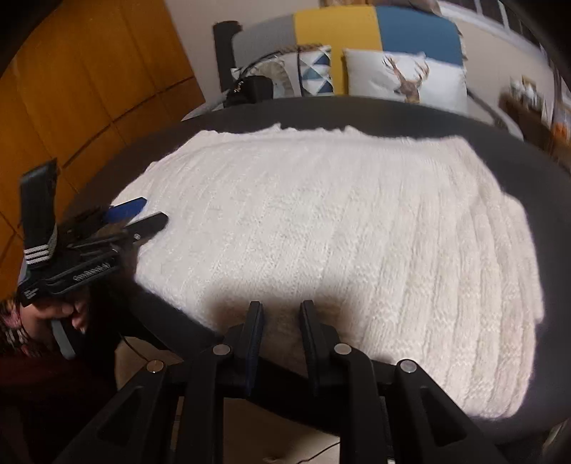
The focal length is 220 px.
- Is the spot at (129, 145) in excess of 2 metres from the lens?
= no
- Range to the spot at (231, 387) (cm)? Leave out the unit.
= 6.5
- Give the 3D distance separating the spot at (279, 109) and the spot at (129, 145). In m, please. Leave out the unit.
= 0.844
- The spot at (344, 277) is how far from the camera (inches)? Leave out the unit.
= 4.8
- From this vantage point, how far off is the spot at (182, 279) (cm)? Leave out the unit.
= 14.6
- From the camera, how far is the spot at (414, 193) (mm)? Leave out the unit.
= 136
